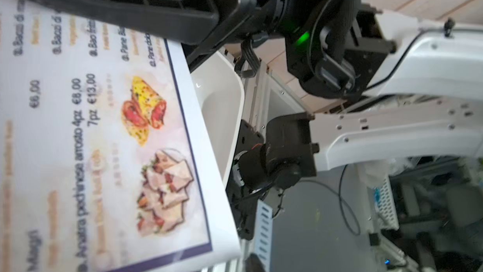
For alignment with the top DIM SUM INN menu at pixel column 38, row 196, what lateral step should the arm take? -> 5.9 cm left
Which way, up or down in its own camera frame, should the end effector shift to point directly at the top DIM SUM INN menu at pixel column 38, row 196? -> Up
